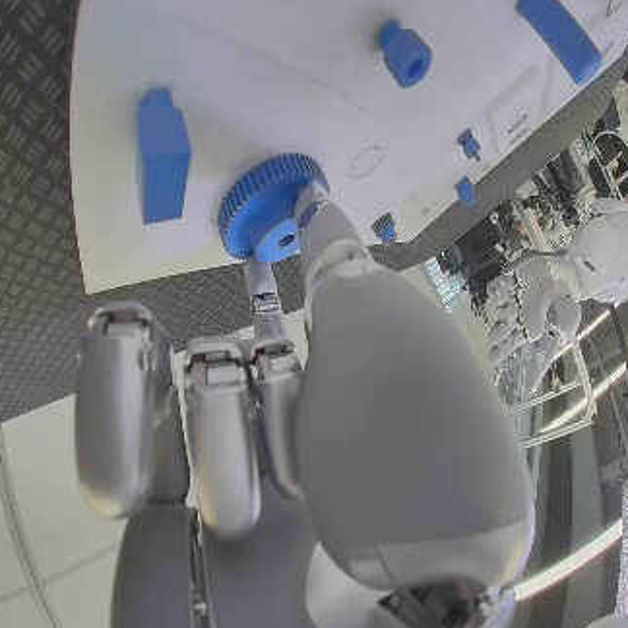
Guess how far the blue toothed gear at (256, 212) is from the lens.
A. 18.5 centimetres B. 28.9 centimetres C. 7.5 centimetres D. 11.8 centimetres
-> D.
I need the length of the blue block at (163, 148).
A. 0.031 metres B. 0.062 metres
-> A.
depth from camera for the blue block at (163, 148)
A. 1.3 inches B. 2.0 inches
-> B.
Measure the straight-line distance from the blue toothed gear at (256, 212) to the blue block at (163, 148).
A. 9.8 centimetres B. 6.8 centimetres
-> B.
